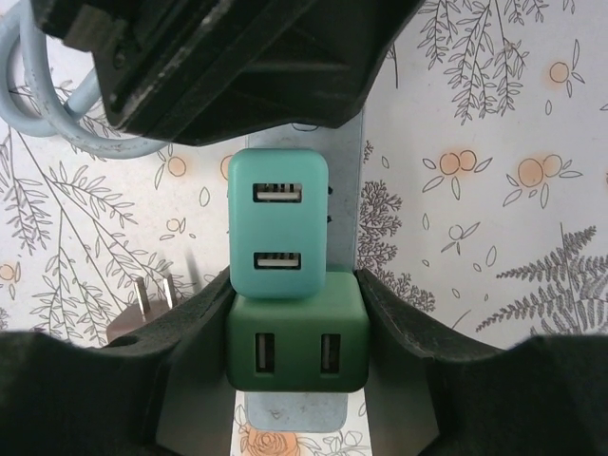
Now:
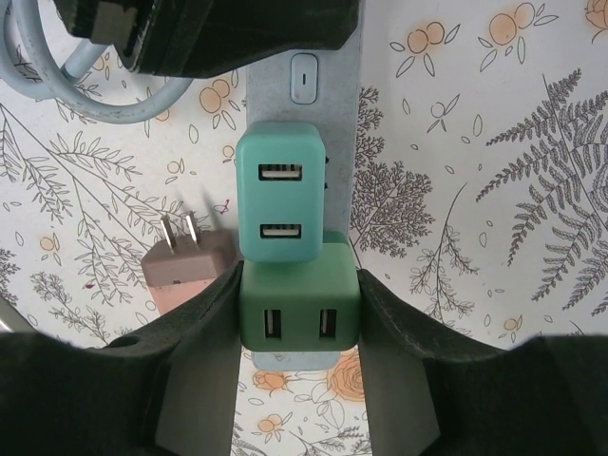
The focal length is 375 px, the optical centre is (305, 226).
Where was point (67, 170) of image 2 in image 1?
[58, 201]
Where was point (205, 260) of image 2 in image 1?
hidden
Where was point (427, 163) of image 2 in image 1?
[435, 282]
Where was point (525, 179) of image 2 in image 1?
[528, 319]
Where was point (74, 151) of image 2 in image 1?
[72, 183]
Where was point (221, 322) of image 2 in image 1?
on the gripper
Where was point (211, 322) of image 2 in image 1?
on the gripper
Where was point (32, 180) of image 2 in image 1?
[15, 202]
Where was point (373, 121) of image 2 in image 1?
[391, 228]
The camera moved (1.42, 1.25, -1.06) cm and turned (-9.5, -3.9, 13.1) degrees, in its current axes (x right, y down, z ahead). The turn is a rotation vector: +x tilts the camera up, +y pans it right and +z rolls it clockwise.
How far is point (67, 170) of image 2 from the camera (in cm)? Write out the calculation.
Match in image 1: (58, 201)
Lens distortion: small
With the camera's turn undone = (58, 201) rotated by (9.5, 3.9, -13.1) degrees = (84, 193)
Disparity in y = 193 − 170 = 23 px
Pixels from centre = 193 − 226 = -33 px
Depth = (focal length × move down − pixels from centre × move ahead) ÷ disparity = (375 × 1.25 − (-33) × (-1.06)) ÷ 23 = (468.75 − 34.98) ÷ 23 = 433.77 ÷ 23 = 18.9 cm
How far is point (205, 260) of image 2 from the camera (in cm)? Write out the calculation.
Match in image 1: hidden, so can't triangulate
Estimated depth ≈ 17.1 cm
